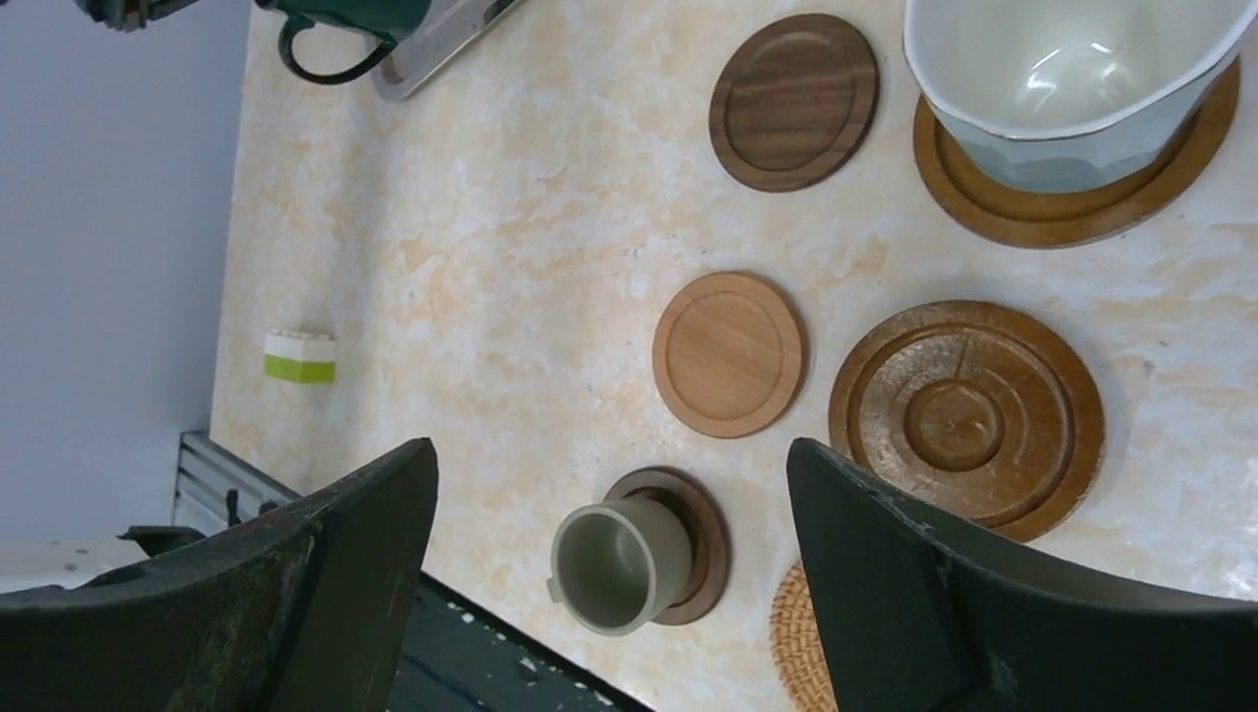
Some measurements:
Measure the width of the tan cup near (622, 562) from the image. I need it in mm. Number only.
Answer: 77
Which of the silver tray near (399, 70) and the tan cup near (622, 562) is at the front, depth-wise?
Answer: tan cup
